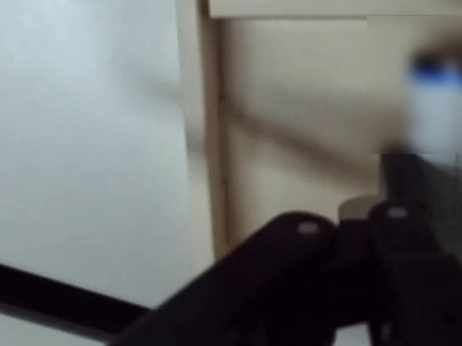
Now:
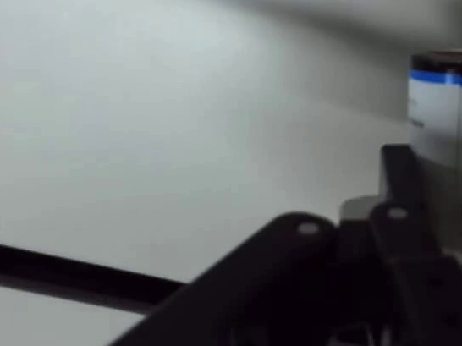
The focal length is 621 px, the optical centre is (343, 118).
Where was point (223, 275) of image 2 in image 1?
on the gripper
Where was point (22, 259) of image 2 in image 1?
out of view
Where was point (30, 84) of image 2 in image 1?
out of view
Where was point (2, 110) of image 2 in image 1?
out of view
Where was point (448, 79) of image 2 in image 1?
moved
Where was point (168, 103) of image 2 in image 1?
out of view
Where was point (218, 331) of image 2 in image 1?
on the gripper
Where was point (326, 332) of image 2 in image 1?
on the gripper
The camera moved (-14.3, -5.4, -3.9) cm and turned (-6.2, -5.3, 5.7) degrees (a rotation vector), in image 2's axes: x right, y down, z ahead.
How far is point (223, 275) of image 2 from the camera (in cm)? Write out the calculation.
In image 1: it moves with the camera, so can't triangulate
Depth by eye ≈ 10.5 cm
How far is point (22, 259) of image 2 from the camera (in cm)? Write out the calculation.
In image 1: out of view, so can't triangulate
Depth by eye ≈ 25.0 cm
